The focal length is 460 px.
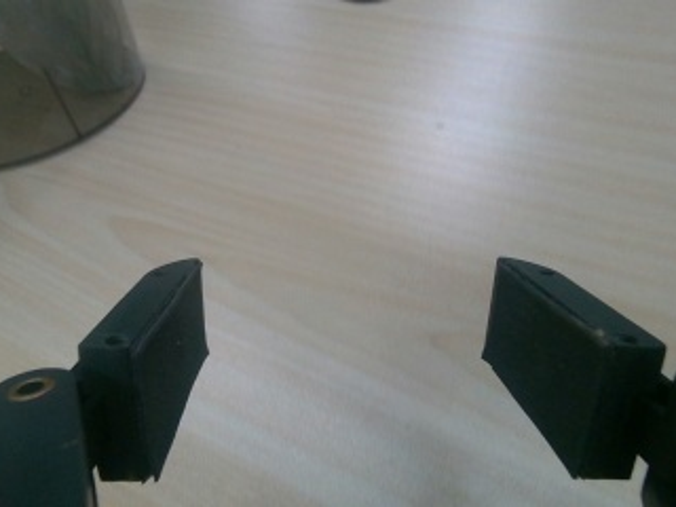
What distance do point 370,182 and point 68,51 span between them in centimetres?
15.6

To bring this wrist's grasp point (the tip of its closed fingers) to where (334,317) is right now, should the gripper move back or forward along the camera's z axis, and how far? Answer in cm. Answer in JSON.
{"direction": "forward", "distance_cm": 5.5}

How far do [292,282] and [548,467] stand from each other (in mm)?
102

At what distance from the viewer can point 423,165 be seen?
0.217m

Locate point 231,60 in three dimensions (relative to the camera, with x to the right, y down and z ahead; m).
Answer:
(-0.068, -0.122, 0.285)

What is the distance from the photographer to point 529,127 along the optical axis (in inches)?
9.16

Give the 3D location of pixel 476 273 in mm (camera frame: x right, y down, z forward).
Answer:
(52, 8, 178)

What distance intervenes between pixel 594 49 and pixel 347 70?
144 millimetres

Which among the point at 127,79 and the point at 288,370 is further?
the point at 127,79

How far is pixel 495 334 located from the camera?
0.100 meters

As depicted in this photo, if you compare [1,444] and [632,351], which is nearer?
[1,444]

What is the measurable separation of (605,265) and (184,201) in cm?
17.5

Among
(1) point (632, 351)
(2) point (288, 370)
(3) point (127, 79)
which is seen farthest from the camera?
(3) point (127, 79)

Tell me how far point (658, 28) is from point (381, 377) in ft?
0.935

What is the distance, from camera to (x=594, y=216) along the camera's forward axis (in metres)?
0.194

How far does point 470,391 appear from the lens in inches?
5.85

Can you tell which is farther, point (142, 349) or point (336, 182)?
point (336, 182)

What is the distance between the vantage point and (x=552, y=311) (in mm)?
83

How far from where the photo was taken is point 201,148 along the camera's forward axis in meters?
0.230

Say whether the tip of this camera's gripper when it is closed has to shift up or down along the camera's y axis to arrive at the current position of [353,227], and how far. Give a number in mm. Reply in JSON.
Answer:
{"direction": "up", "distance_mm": 20}

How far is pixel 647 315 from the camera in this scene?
16.4 cm

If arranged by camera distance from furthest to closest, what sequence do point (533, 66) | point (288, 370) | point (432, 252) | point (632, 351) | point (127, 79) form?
1. point (533, 66)
2. point (127, 79)
3. point (432, 252)
4. point (288, 370)
5. point (632, 351)

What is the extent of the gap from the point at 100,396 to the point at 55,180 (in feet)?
0.641

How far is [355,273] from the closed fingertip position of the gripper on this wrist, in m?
0.067

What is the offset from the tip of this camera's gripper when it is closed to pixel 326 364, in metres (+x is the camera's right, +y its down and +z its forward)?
(-0.005, 0.029, 0.043)

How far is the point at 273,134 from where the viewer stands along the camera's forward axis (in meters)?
0.236

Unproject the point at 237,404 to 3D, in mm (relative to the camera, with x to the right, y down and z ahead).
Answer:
(-33, 49, 147)
